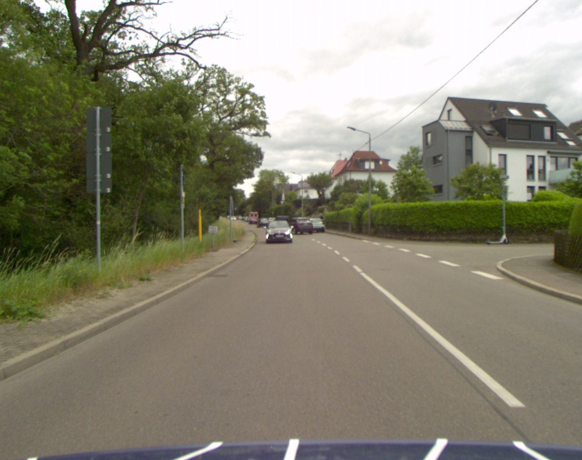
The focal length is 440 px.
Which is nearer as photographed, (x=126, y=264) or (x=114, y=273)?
(x=114, y=273)

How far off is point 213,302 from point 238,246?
1540cm

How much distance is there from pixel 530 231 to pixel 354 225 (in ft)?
51.3

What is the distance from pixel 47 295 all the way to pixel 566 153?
45.7m

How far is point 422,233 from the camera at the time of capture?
27.7 meters

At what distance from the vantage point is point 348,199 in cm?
4715

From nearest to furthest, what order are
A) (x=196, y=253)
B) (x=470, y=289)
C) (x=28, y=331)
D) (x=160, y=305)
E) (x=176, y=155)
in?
(x=28, y=331) < (x=160, y=305) < (x=470, y=289) < (x=196, y=253) < (x=176, y=155)

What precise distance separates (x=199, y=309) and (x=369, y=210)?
84.6ft

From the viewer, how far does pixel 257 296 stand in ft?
31.8

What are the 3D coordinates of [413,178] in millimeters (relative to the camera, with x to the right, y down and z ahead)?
(9042, -3808, 31981)

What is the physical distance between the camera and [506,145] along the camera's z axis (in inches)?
1554

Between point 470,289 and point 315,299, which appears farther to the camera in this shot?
point 470,289

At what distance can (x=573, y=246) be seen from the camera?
10827 millimetres

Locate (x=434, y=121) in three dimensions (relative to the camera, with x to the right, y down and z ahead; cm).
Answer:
(1403, -1059, 4248)

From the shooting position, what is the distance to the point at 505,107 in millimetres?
44741

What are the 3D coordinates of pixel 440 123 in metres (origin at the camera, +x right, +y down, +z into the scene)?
(14.28, -10.22, 41.43)

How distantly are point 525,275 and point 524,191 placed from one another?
3320cm

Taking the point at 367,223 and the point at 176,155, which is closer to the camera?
the point at 176,155

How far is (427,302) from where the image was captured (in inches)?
325

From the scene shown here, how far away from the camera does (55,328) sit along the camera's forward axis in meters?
6.86

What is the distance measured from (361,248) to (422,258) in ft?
18.1

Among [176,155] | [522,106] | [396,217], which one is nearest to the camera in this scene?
[176,155]

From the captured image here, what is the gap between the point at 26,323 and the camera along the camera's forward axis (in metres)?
6.83
